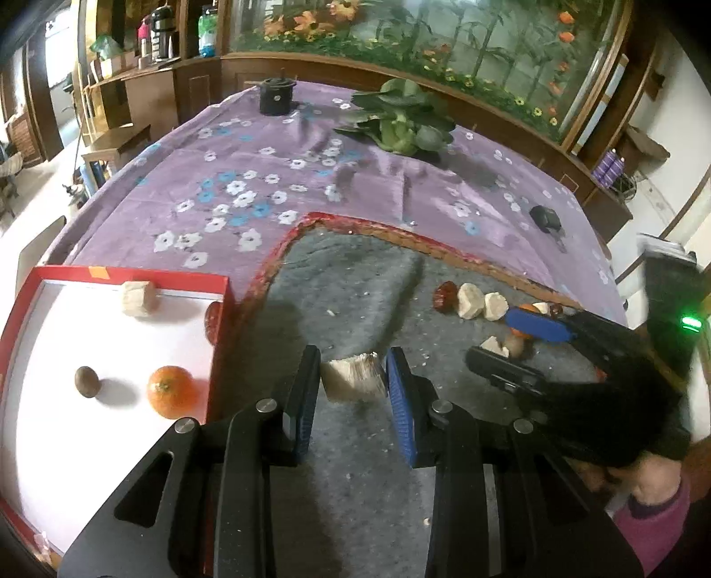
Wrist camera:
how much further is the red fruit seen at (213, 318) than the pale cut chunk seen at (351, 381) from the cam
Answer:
2.3 inches farther.
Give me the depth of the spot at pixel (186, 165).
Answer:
Somewhere near 11.2 inches.
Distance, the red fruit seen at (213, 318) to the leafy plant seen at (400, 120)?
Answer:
Close to 13.5 inches.
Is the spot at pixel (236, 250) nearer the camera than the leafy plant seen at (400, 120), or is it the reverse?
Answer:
The spot at pixel (236, 250) is nearer.
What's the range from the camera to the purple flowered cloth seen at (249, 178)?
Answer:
Approximately 11.3 inches.
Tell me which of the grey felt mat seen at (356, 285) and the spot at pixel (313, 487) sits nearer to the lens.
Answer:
the spot at pixel (313, 487)
